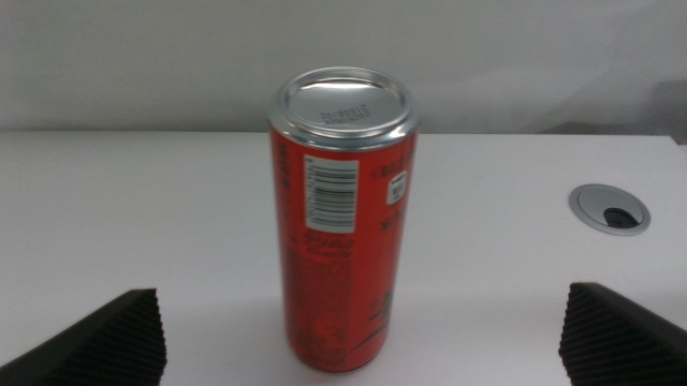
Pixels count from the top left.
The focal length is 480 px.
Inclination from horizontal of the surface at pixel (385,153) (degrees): 85°
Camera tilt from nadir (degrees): 51°
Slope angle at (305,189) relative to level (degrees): 90°
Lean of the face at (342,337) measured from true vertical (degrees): 5°
